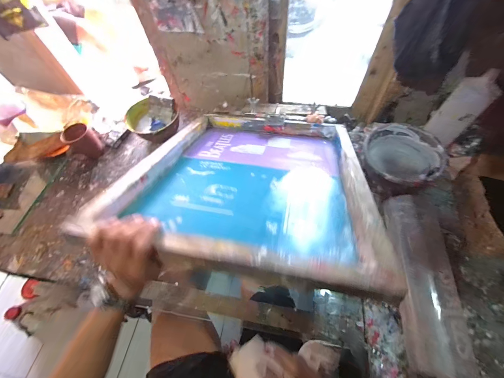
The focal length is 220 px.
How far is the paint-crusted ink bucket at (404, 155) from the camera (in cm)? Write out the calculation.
Opposite edges: (362, 159), (447, 159)
Actual span ≈ 23.9 cm
Span in the image = 447 − 362 = 85 px
Depth = focal length × actual span / span in the image = 220 × 23.9 / 85 = 61.9 cm
